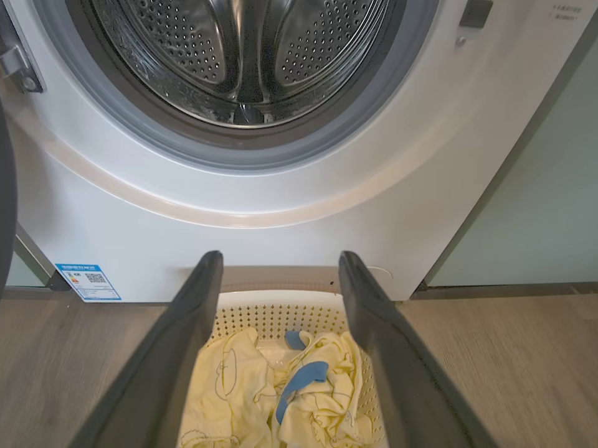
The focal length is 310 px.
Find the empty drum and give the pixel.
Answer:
(246, 56)

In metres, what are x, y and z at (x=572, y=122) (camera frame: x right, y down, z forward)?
(0.294, -0.109, 0.327)

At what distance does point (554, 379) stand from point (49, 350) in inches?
35.01

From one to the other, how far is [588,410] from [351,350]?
434 millimetres

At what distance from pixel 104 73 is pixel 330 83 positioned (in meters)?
0.219

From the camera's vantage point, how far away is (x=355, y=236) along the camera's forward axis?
1.434 ft

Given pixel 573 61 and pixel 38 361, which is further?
pixel 38 361

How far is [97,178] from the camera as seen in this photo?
1.113 feet

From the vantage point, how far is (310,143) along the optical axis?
1.121 ft

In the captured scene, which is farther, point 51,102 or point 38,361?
point 38,361

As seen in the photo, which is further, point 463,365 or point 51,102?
point 463,365

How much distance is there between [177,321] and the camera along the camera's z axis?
0.075m

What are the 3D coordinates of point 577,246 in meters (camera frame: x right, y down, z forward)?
(0.455, 0.036, 0.504)

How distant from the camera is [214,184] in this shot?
374 mm

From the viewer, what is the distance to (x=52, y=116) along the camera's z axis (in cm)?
29.1

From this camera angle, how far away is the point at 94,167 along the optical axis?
1.103 ft

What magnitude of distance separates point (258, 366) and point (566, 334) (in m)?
0.614

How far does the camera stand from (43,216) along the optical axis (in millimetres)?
370
